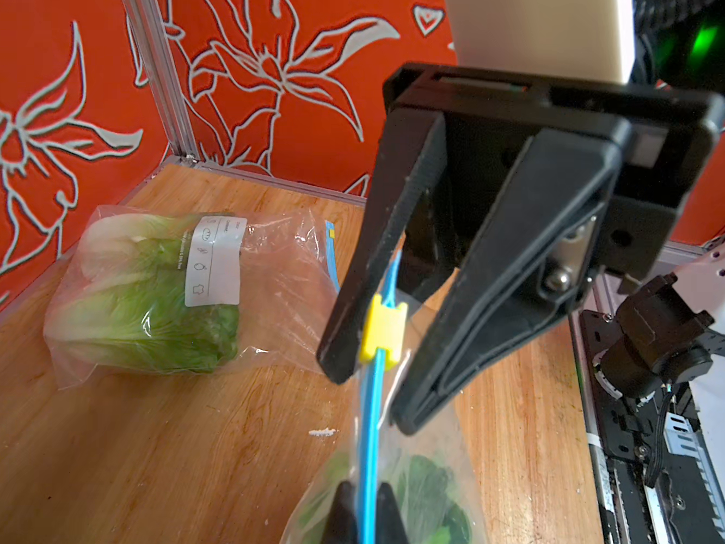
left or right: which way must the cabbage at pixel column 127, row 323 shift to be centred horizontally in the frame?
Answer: right
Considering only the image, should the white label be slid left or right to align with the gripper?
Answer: right
